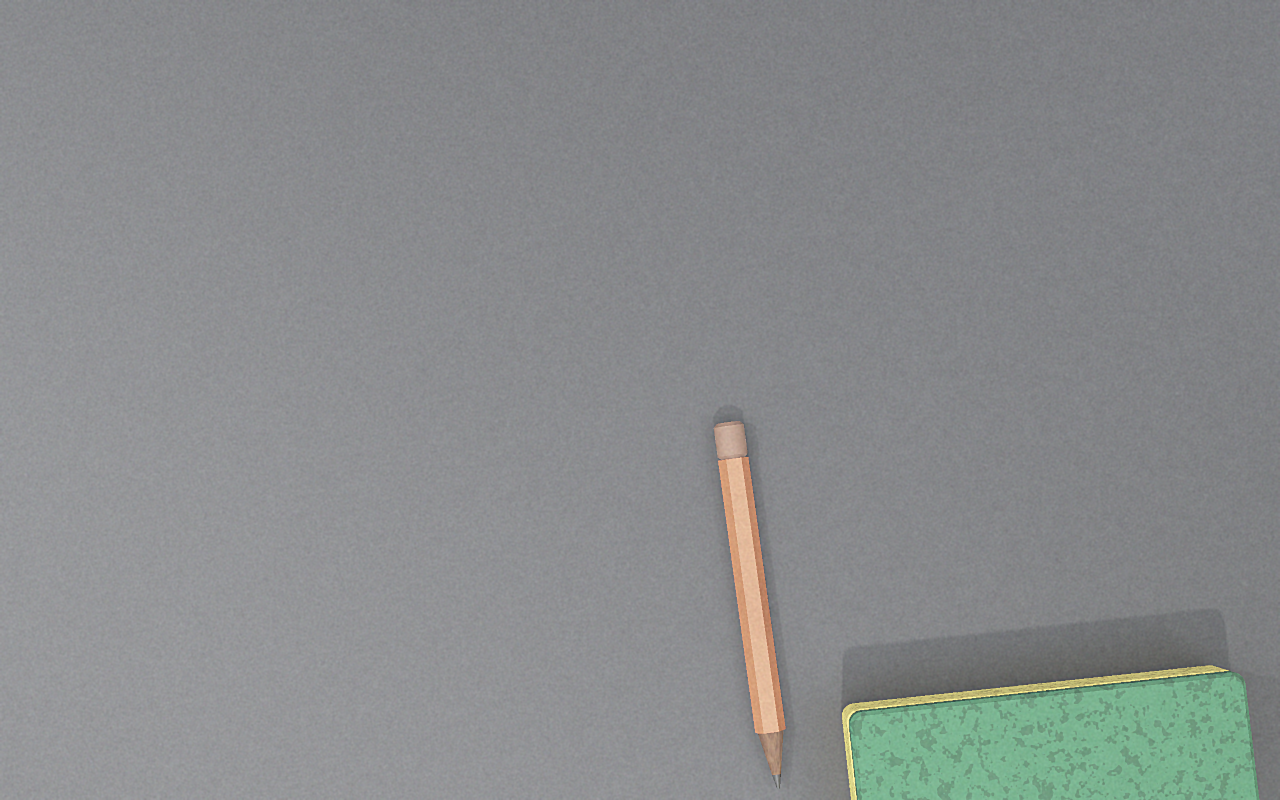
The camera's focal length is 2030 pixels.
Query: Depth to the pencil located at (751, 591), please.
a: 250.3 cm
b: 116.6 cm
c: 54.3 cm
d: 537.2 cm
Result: c: 54.3 cm
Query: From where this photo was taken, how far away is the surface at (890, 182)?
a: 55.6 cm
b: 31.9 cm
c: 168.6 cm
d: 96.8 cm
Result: a: 55.6 cm
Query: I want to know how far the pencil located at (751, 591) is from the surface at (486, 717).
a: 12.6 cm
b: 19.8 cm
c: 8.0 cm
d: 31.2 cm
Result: c: 8.0 cm
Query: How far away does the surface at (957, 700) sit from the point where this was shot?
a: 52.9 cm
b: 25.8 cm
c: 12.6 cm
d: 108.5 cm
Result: a: 52.9 cm
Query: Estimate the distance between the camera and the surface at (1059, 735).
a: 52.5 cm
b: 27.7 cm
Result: a: 52.5 cm
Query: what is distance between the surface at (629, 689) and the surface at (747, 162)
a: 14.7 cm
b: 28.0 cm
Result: a: 14.7 cm
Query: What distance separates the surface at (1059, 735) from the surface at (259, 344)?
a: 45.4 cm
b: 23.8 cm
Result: b: 23.8 cm
